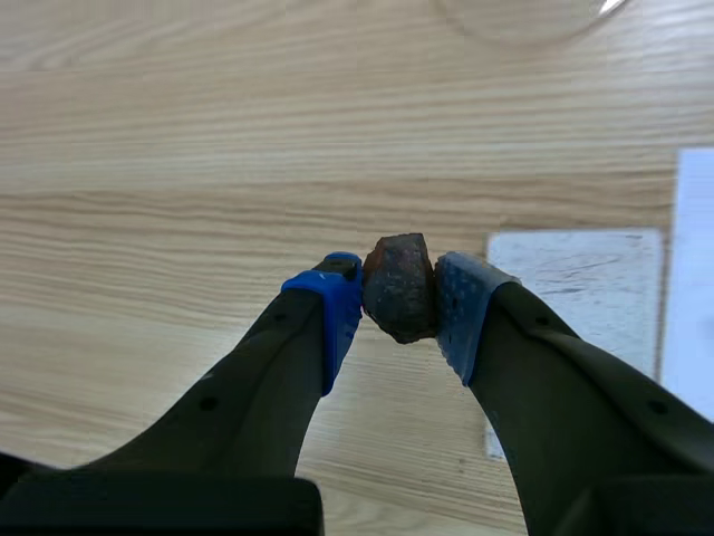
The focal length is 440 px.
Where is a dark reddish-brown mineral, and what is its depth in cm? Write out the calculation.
Location: (399, 285)
Edge pixels: (399, 236), (399, 342)
Apparent size = 342 - 236 = 106 px
Real size ≈ 3.3 cm
Depth = focal length · real size / apparent size = 440 · 3.3 / 106 = 13.7 cm
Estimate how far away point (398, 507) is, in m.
0.22
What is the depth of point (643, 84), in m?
0.16
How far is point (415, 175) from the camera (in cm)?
20.0
